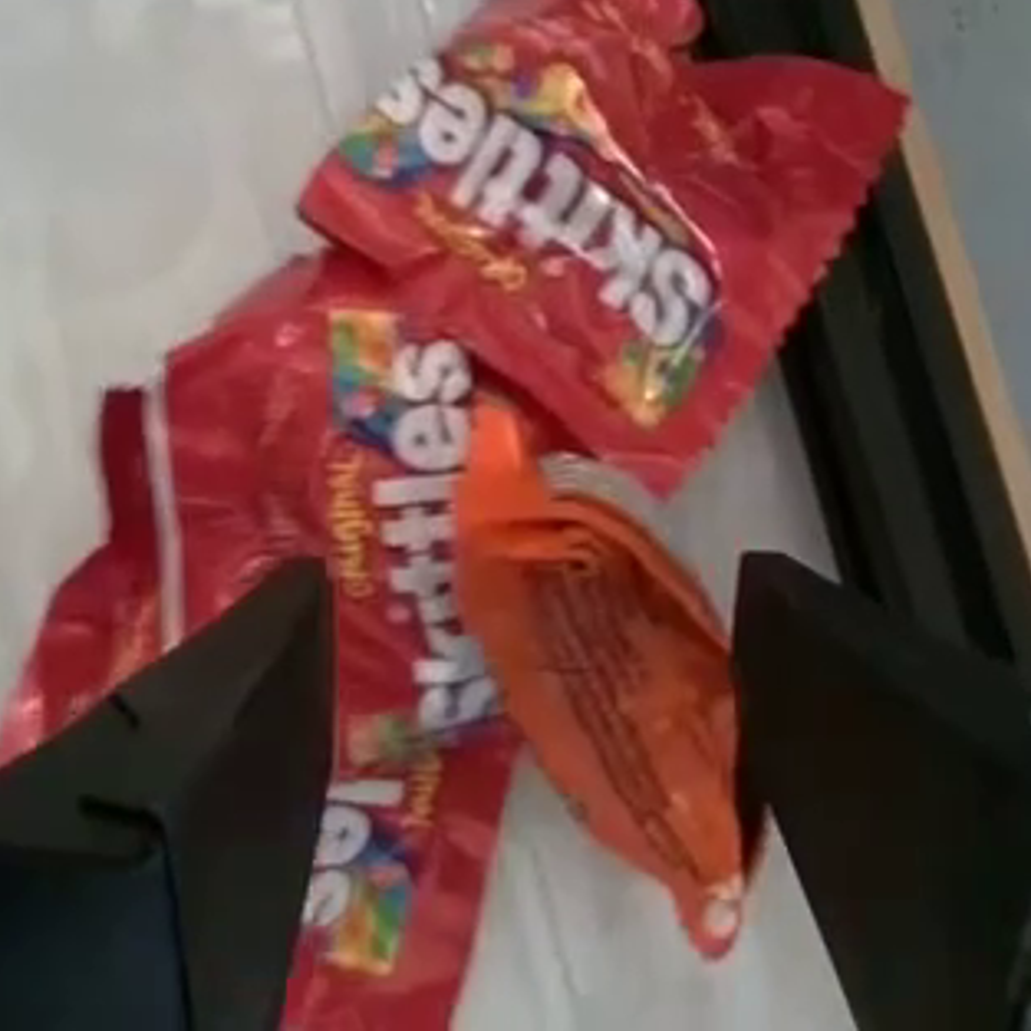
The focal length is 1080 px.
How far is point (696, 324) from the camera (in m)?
0.14
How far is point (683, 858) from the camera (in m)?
0.13
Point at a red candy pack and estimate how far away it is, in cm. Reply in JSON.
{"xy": [594, 192], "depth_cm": 14.7}
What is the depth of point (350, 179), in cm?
15.2
